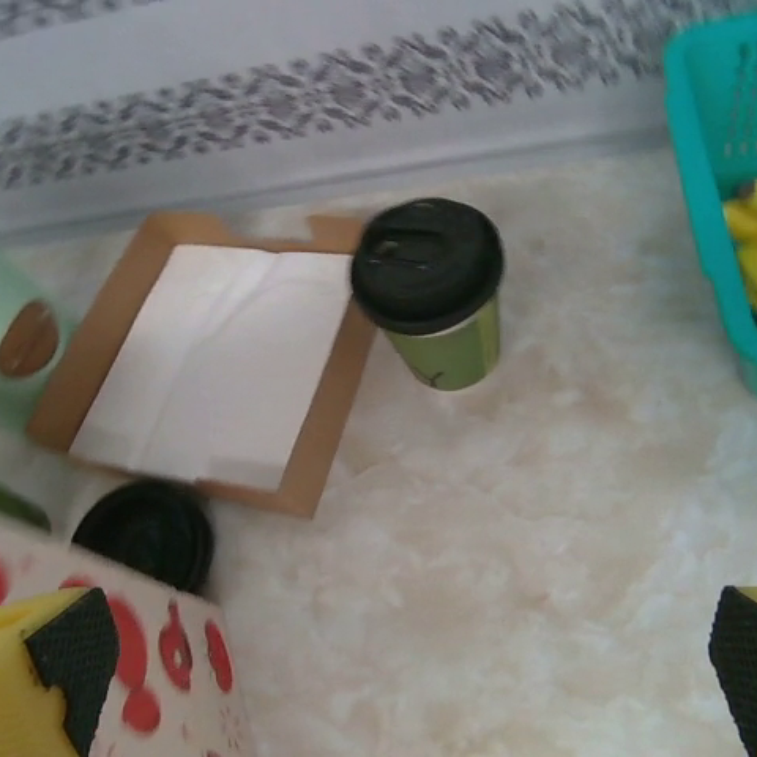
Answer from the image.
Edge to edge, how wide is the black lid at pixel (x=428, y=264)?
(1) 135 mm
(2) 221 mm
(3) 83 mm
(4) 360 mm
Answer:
3
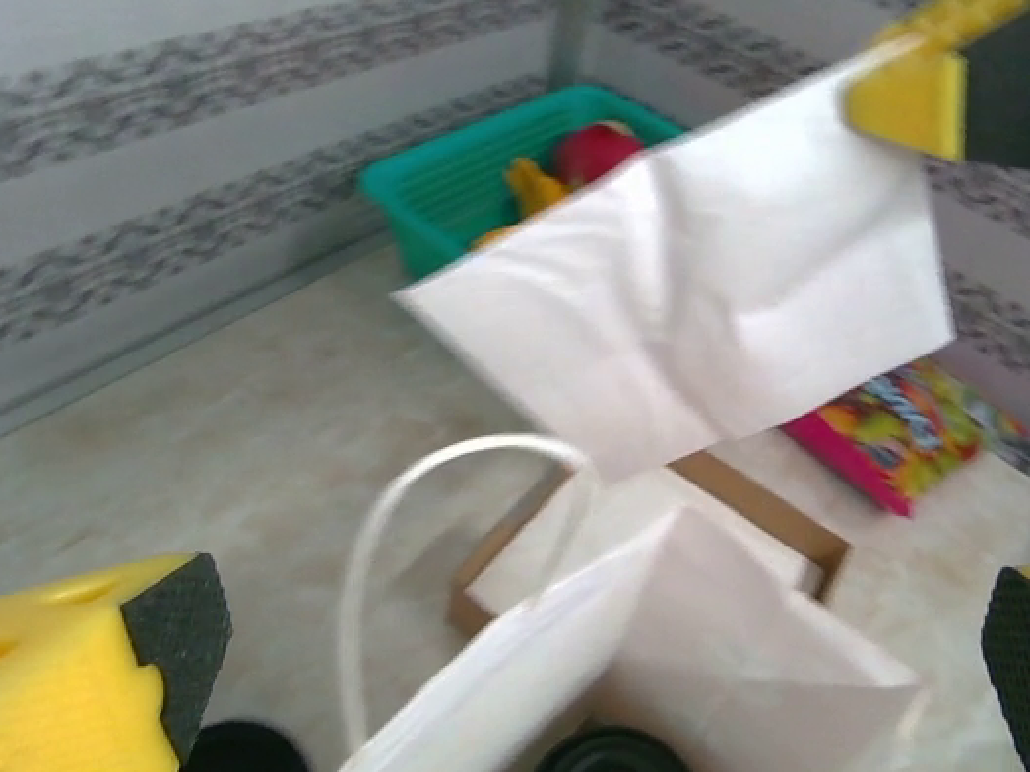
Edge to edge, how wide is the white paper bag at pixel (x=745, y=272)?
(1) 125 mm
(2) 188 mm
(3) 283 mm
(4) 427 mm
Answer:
2
